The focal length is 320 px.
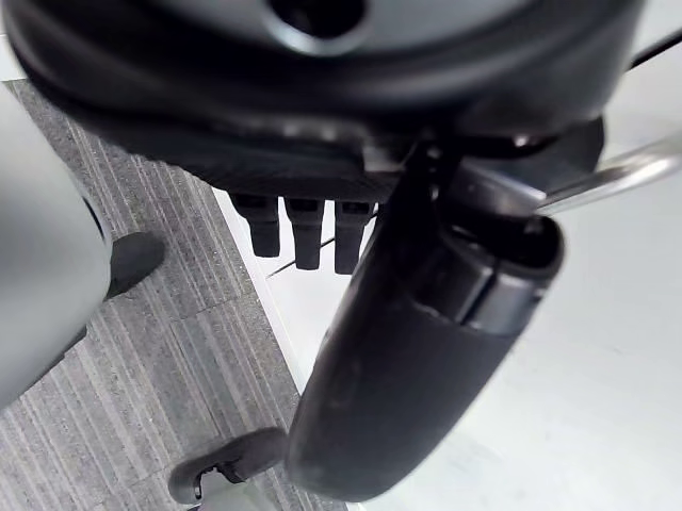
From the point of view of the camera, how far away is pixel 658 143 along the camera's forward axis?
0.11m

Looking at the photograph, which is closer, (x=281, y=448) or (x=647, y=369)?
(x=647, y=369)

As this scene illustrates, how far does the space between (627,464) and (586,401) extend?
38 mm

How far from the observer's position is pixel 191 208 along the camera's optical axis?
610 mm

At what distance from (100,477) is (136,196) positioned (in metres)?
0.48

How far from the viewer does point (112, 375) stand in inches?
21.53

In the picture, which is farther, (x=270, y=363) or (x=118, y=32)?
(x=270, y=363)

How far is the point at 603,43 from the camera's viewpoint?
65 millimetres

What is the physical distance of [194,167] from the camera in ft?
0.23

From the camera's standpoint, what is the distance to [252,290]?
2.093 feet

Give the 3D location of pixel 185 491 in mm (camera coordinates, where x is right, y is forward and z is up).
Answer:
(-295, 560, -387)

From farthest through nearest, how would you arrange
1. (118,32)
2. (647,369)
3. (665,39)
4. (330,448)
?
1. (647,369)
2. (665,39)
3. (330,448)
4. (118,32)

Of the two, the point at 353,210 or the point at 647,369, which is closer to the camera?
the point at 353,210

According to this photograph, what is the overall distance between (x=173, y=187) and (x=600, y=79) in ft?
2.21

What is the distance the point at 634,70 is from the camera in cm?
11.0

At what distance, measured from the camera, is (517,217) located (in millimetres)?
58

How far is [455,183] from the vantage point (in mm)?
54

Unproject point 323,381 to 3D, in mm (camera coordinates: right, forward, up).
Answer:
(-7, 65, -23)

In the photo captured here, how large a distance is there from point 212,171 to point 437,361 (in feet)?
0.21

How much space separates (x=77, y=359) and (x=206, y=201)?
340 millimetres

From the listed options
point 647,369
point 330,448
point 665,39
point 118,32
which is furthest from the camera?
point 647,369

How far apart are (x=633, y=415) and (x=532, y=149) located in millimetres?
179

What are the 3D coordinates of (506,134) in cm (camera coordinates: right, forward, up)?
(2.8, 6.1, 2.5)
